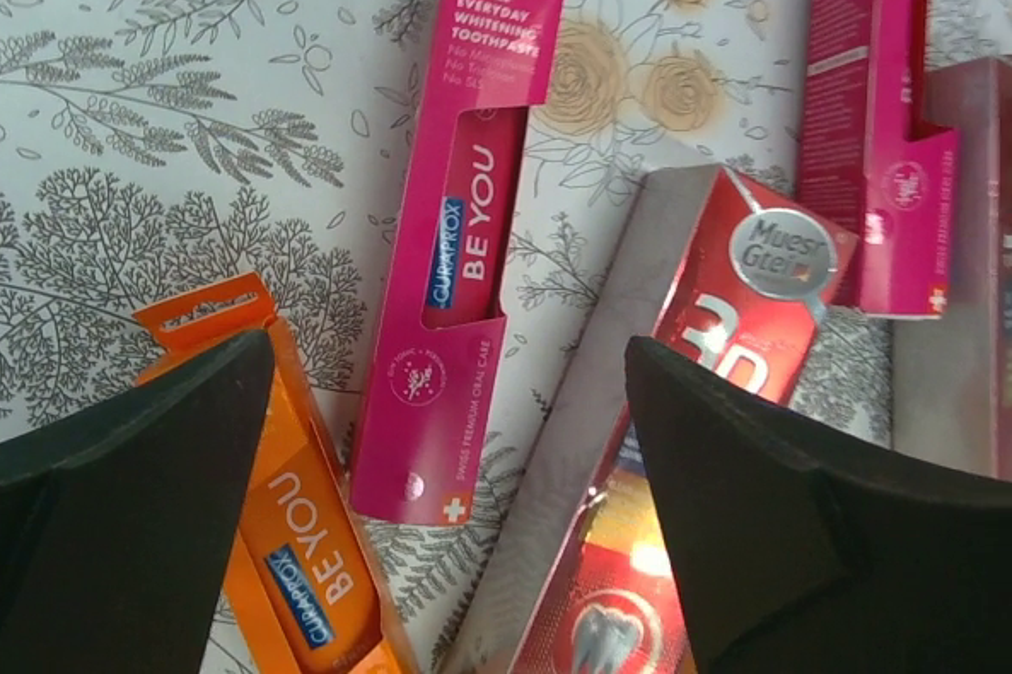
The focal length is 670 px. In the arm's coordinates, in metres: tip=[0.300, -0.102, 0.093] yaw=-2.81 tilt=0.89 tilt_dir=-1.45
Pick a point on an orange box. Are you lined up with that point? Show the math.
Orange box: pixel (308, 596)
Where the gripper would land if lowered straight down: (414, 333)
Error right in the picture ≈ -0.029 m
Error up in the picture ≈ -0.077 m
Picture right, in the arm's axes = (cos(yaw), sin(yaw)) = (cos(-2.81), sin(-2.81)) = (-0.946, -0.326)
Picture up, in the arm's axes = (-sin(yaw), cos(yaw)) = (0.326, -0.946)
Move = error right · picture right + error up · picture up = -0.029 · (-0.946, -0.326) + (-0.077) · (0.326, -0.946) = (0.002, 0.082) m
Target = tip + move = (0.300, -0.102) + (0.002, 0.082) = (0.302, -0.020) m
Length of the move = √(0.002² + 0.082²) = 0.082 m
Lined up (within 0.02 m)? 0.082 ≥ 0.02, so no
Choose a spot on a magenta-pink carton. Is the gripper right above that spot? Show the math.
Magenta-pink carton: pixel (441, 325)
Where the gripper would land if lowered straight down: (414, 333)
Error right in the picture ≈ 0.009 m
Error up in the picture ≈ 0.001 m
Picture right, in the arm's axes = (cos(yaw), sin(yaw)) = (cos(-2.81), sin(-2.81)) = (-0.946, -0.326)
Picture up, in the arm's axes = (-sin(yaw), cos(yaw)) = (0.326, -0.946)
Move = error right · picture right + error up · picture up = 0.009 · (-0.946, -0.326) + 0.001 · (0.326, -0.946) = (-0.008, -0.004) m
Target = tip + move = (0.300, -0.102) + (-0.008, -0.004) = (0.292, -0.106) m
Length of the move = √((-0.008)² + (-0.004)²) = 0.009 m
Lined up (within 0.02 m)? 0.009 < 0.02, so yes
